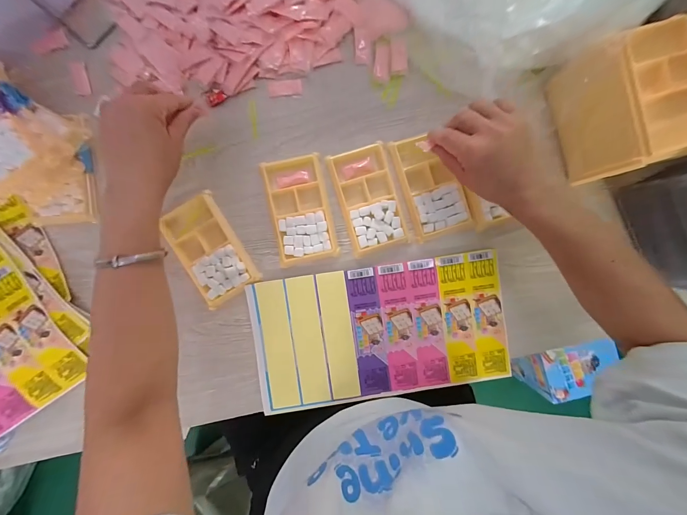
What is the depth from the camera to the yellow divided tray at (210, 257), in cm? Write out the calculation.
Opposite edges: (180, 205), (236, 294)
Real size across the line of sight ≈ 13.6 cm
Size in the image = sqrt((236 - 180)^2 + (294 - 205)^2) = 105 px
Focal length ≈ 290 px
Distance = focal length * real size / size in the image = 290 * 13.6 / 105 = 37.6 cm
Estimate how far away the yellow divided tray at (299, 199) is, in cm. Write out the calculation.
Opposite edges: (288, 158), (310, 261)
Real size across the line of sight ≈ 13.6 cm
Size in the image = sqrt((310 - 288)^2 + (261 - 158)^2) = 105 px
Distance = focal length * real size / size in the image = 290 * 13.6 / 105 = 37.6 cm
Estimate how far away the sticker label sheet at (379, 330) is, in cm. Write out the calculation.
Opposite edges: (255, 350), (503, 312)
Real size across the line of sight ≈ 32.8 cm
Size in the image = sqrt((503 - 255)^2 + (350 - 312)^2) = 251 px
Distance = focal length * real size / size in the image = 290 * 32.8 / 251 = 37.9 cm
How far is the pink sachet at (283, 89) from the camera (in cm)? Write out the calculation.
Opposite edges: (267, 89), (302, 87)
Real size across the line of sight ≈ 4.5 cm
Size in the image = sqrt((302 - 267)^2 + (89 - 87)^2) = 35 px
Distance = focal length * real size / size in the image = 290 * 4.5 / 35 = 37.3 cm
